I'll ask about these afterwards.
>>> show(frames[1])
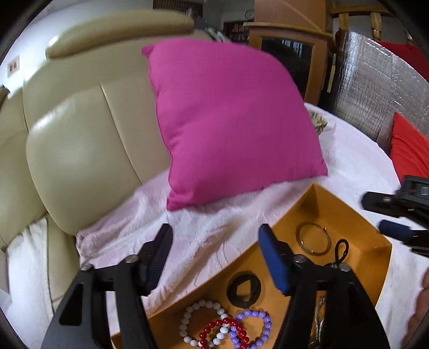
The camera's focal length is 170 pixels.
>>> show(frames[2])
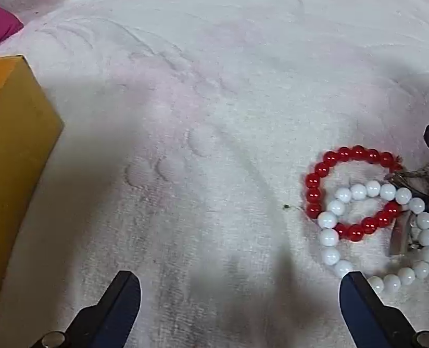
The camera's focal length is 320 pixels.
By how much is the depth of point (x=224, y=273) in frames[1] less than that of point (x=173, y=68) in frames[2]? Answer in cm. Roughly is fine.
6 centimeters
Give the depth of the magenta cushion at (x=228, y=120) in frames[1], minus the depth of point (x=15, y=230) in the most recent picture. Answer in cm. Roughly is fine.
7 centimeters
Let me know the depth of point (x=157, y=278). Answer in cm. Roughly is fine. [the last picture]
~15 centimeters
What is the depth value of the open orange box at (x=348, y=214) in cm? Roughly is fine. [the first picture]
~20 centimeters
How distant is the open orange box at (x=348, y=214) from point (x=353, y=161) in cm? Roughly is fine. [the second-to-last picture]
~30 centimeters
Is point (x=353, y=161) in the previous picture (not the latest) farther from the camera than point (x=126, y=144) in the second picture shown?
yes
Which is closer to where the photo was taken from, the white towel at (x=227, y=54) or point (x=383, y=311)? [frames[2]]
point (x=383, y=311)
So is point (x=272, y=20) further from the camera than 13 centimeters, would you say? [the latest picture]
yes
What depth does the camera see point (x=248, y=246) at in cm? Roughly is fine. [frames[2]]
~16 centimeters
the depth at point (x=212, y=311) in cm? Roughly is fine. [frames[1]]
~16 centimeters
